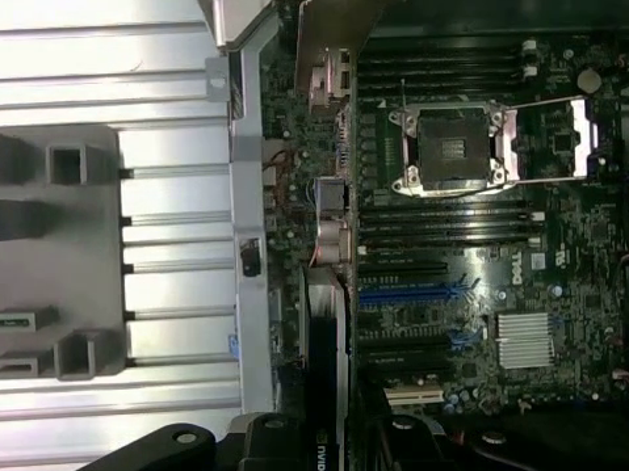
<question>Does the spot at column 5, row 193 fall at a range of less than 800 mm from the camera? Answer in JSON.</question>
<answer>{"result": true}</answer>
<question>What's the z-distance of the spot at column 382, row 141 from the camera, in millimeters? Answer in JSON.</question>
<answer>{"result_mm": 416}</answer>
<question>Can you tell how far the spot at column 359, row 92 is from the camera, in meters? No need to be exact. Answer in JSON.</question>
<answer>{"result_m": 0.41}</answer>
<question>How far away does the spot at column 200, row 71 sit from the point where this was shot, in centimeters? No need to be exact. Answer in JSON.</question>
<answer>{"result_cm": 43}</answer>
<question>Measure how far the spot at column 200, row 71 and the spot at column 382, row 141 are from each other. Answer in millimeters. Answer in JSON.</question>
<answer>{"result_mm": 162}</answer>
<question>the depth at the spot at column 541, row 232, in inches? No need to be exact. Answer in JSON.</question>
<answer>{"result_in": 17}</answer>
